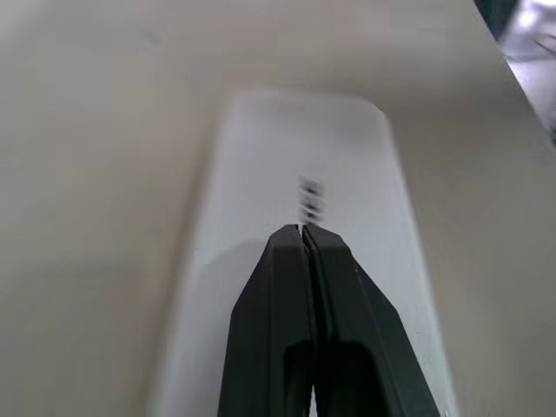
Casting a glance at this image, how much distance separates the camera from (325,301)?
62 mm

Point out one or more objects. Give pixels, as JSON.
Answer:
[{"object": "case", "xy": [295, 147]}]

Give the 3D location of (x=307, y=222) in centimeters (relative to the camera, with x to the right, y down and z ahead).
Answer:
(1.0, 0.4, 11.4)

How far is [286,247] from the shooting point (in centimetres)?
7.4

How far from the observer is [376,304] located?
65 millimetres

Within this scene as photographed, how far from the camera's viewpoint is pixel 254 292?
0.221ft

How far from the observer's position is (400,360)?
0.06 metres

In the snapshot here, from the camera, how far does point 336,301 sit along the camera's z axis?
0.06 meters

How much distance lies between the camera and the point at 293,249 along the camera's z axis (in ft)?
0.24

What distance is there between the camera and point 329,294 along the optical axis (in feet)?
0.21
